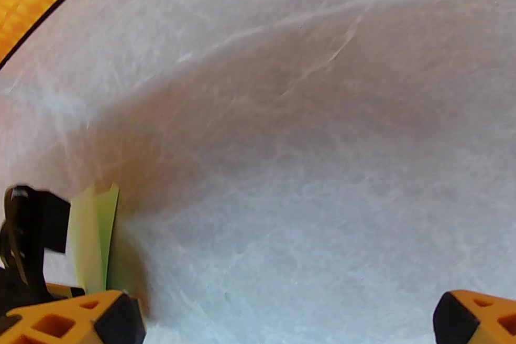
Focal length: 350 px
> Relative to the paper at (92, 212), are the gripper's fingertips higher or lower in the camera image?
The gripper's fingertips are lower in the camera image.
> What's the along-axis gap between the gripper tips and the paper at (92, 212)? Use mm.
About 185 mm, forward only.
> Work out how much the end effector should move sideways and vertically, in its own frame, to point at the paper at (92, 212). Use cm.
The alignment correction needed for the paper at (92, 212) in gripper coordinates is 19.2 cm to the left and 13.2 cm down.
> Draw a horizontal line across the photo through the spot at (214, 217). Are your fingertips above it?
No.
